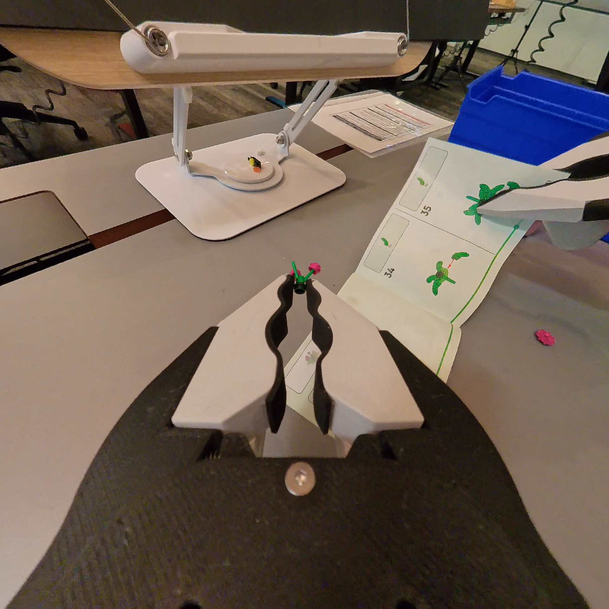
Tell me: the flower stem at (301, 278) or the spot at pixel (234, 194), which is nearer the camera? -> the flower stem at (301, 278)
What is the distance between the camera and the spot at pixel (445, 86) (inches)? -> 128 inches
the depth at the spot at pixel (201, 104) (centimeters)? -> 206 centimeters
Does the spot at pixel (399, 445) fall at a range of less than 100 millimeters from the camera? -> yep
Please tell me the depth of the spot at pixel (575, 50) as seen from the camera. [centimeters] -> 396 centimeters
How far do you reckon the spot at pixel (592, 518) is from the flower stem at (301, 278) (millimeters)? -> 225 millimeters
